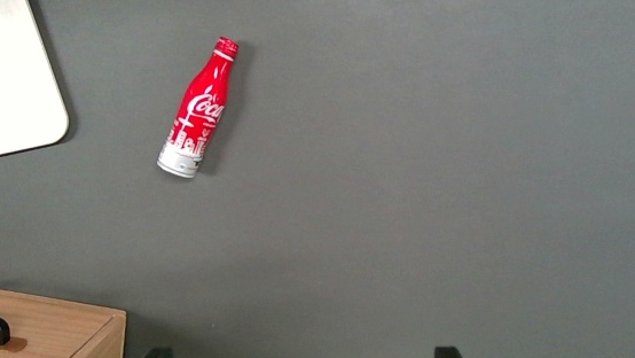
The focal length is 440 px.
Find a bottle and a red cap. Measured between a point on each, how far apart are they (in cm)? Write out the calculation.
Bottle: at (203, 102), depth ≈ 56.2 cm
Red cap: at (228, 47), depth ≈ 55.6 cm
Gap across the image ≈ 7.6 cm
Depth gap = 56.2 - 55.6 = 0.6 cm
Straight-line distance = √(gap across the image² + depth gap²) = √(7.6² + 0.6²) = 7.6 cm
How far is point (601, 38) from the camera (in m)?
0.598
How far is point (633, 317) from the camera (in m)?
0.702
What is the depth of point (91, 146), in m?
0.620
